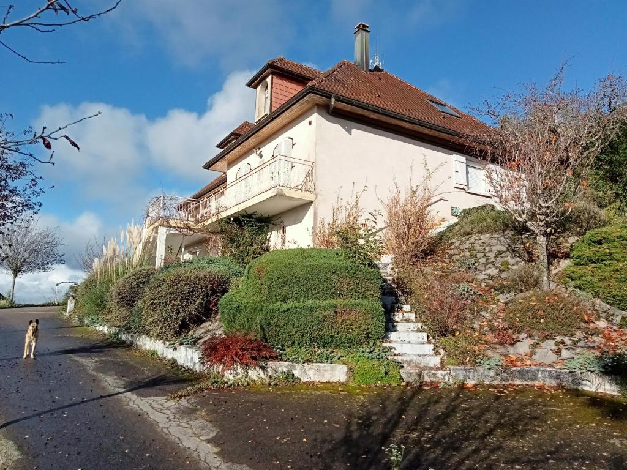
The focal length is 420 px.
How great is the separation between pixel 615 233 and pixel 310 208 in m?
7.79

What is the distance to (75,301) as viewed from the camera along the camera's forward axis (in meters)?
19.1

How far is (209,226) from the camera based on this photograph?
1658 centimetres

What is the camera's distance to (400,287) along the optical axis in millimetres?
9961

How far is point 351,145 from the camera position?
549 inches

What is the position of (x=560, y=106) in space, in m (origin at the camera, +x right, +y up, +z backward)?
(5.61, 2.93, -9.59)

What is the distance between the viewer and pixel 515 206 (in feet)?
32.0

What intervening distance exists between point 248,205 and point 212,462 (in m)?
10.6

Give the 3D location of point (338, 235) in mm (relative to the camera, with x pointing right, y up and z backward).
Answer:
(507, -19, -8641)

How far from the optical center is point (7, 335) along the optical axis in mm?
12688

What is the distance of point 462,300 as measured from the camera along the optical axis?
8.48 meters

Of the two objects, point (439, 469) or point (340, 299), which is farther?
point (340, 299)

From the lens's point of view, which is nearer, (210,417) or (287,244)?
(210,417)

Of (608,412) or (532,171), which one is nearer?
(608,412)

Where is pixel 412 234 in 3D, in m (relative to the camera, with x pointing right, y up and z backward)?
(2.64, 0.02, -11.29)

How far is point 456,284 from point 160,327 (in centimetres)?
663

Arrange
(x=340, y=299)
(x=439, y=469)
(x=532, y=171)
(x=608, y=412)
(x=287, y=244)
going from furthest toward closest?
(x=287, y=244), (x=532, y=171), (x=340, y=299), (x=608, y=412), (x=439, y=469)

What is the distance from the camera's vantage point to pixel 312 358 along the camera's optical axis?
7035mm

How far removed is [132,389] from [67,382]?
128 cm

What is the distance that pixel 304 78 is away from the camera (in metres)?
17.2

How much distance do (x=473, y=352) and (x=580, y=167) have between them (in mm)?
6002

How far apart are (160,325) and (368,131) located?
914 cm

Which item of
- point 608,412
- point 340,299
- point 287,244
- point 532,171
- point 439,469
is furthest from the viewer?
point 287,244
